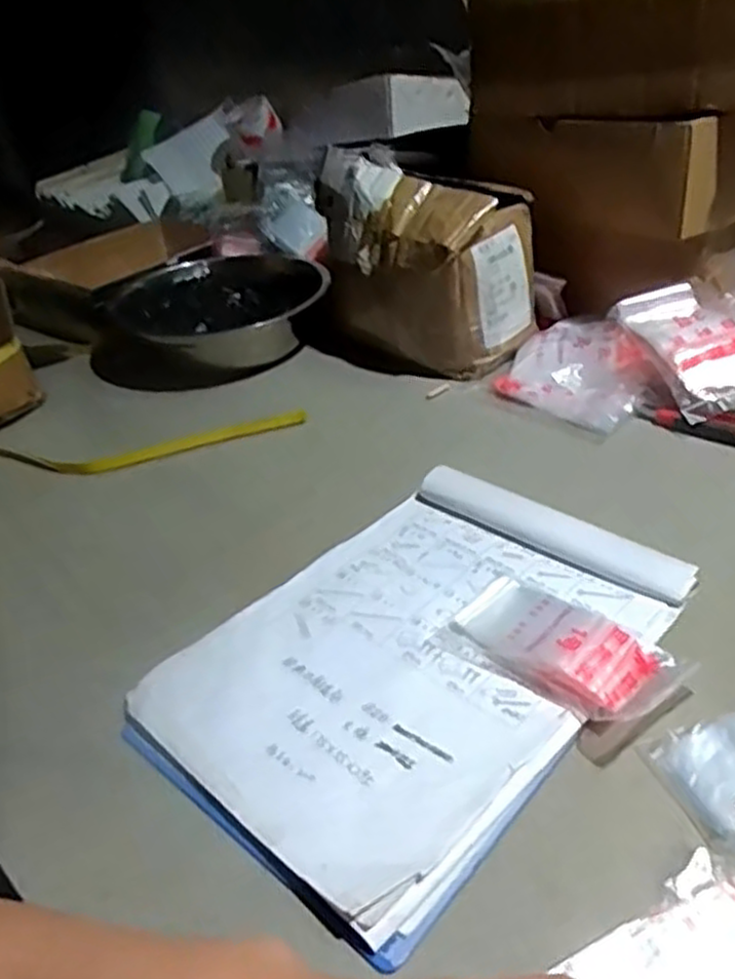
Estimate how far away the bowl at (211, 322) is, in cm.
90.8
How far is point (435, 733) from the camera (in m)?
0.48
